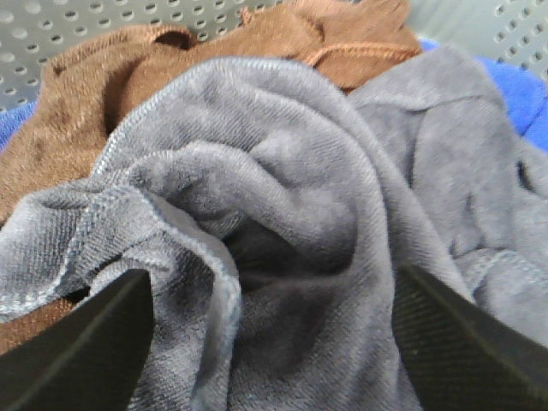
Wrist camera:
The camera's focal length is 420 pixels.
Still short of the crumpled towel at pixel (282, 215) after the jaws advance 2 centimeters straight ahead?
yes

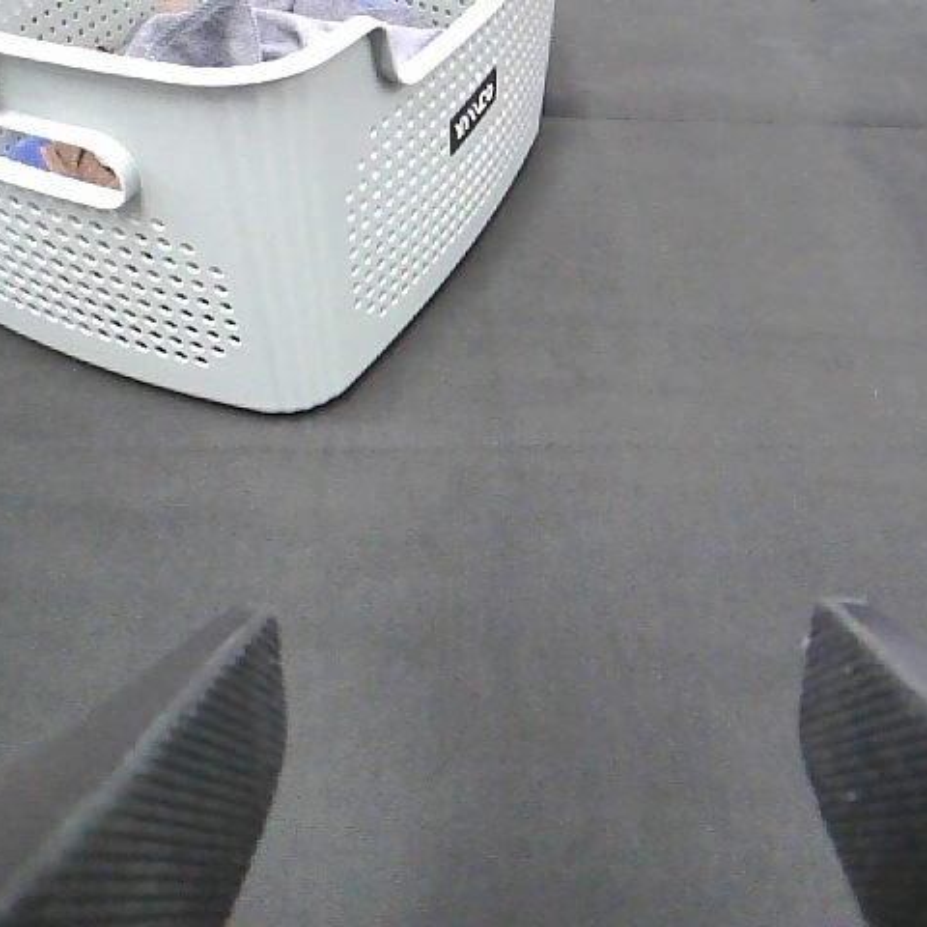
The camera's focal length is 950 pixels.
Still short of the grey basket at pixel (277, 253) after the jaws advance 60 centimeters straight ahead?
no

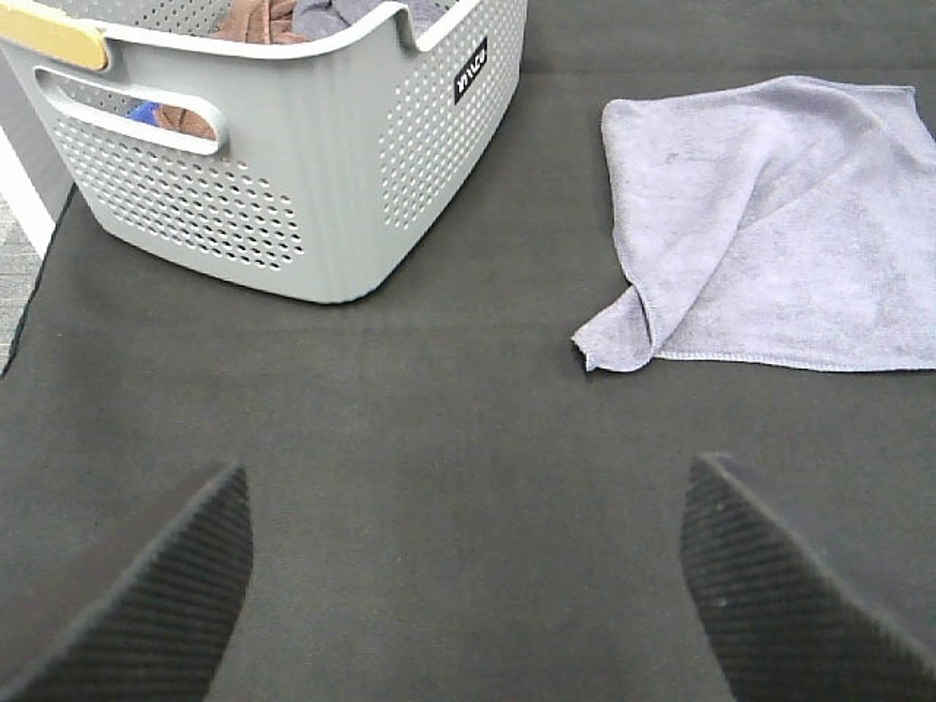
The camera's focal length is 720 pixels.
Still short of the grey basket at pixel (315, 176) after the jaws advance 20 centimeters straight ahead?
yes

